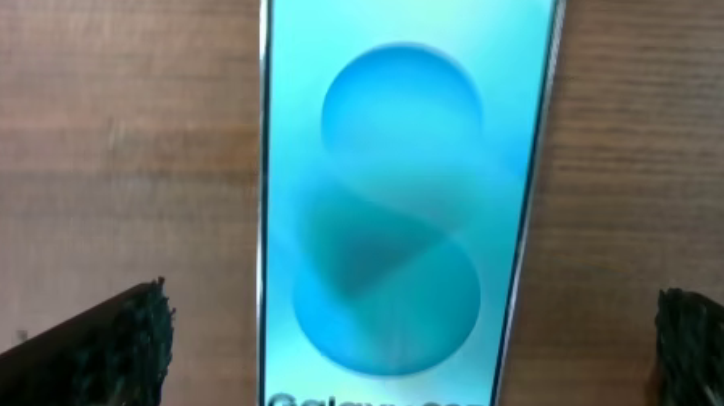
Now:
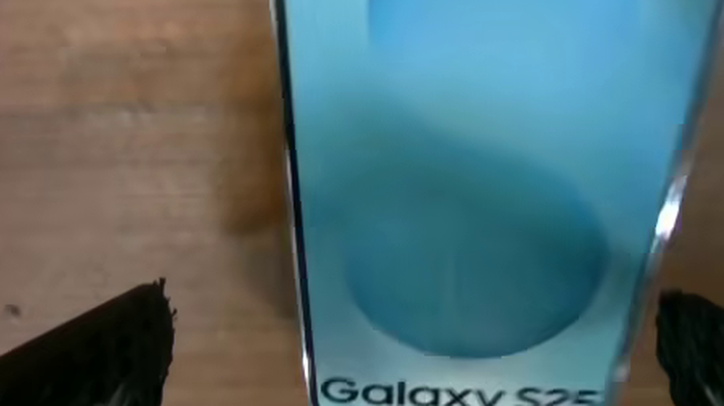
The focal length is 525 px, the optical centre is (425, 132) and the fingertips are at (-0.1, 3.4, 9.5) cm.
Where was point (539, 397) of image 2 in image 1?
out of view
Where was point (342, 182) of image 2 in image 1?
[297, 234]
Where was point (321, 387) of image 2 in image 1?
[268, 404]
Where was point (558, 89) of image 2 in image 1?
[442, 176]
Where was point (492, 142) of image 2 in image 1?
[401, 209]
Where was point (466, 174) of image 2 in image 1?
[384, 231]
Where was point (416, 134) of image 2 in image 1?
[351, 201]
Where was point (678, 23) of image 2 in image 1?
[512, 139]
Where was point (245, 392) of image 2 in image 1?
out of view
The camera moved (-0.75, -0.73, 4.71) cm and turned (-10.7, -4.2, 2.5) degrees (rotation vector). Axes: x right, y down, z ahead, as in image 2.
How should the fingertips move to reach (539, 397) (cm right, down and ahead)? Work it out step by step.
In image 1: out of view, so can't triangulate
Depth ≈ 11.9 cm
Right of the camera = (x - centre x) · depth / focal length = (539 - 425) · 11.9 / 525 = 2.6 cm
Down from the camera = (y - centre y) · depth / focal length = (397 - 132) · 11.9 / 525 = 6.0 cm
Offset = (right, down, depth) - fingertips = (2.6, 6.0, 11.9) - (-0.1, 3.4, 9.5) = (2.7, 2.6, 2.4) cm
Between the fingers? no
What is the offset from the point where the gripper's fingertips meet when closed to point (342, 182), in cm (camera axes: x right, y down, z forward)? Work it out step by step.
In image 1: (297, 234)
Lens distortion: small
With the camera's turn undone = (297, 234) rotated by (10.7, 4.2, -2.5) degrees = (342, 138)
Shift in y = 138 - 182 = -44 px
Pixels from centre = 138 - 132 = 6 px
Depth = (focal length · move down - pixels from centre · move ahead) / shift = (525 · (-0.73) - 6 · 4.71) / (-44) = (-383.25 - 28.26) / (-44) = -411.51 / (-44) = 9.4 cm
Right of the camera = (x - centre x) · depth / focal length = (342 - 425) · 9.4 / 525 = -1.5 cm
Down from the camera = (y - centre y) · depth / focal length = (182 - 132) · 9.4 / 525 = 0.9 cm
Offset = (right, down, depth) - fingertips = (-1.5, 0.9, 9.4) - (-0.1, 3.4, 9.5) = (-1.4, -2.5, -0.1) cm
Between the fingers? no
